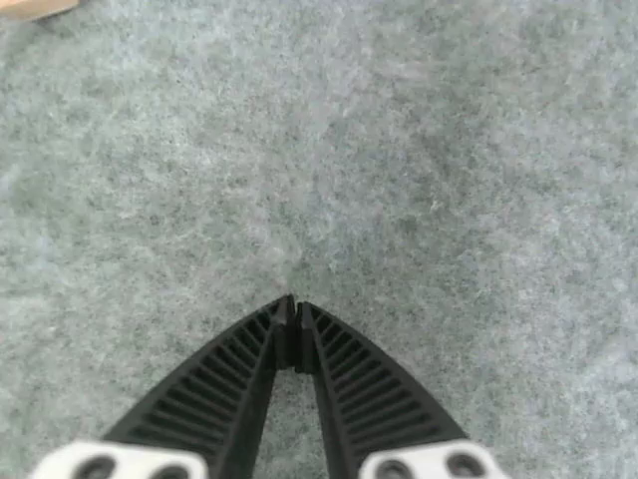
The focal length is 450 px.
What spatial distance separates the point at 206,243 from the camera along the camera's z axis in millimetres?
133

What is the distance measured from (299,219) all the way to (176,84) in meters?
0.055

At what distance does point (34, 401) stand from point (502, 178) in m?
0.150

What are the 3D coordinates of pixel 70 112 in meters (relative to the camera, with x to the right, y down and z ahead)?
(-0.072, -0.036, 0.135)

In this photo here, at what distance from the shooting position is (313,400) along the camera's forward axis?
0.127m

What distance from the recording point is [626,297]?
0.137 meters

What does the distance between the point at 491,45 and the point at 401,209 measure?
0.061 metres

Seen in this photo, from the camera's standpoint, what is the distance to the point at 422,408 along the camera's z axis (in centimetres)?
8.5

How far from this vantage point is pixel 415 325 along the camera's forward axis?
0.439 feet

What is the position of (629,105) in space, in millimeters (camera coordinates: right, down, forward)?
(101, -41, 144)

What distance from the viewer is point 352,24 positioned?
0.469ft

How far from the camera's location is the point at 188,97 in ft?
0.450

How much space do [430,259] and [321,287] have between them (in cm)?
3.4

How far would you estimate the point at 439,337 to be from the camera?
0.439ft

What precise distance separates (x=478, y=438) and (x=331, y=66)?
0.119 metres

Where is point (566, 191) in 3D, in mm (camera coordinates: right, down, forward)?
(78, -13, 140)

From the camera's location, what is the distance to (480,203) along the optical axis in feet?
0.456

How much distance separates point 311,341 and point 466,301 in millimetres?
52
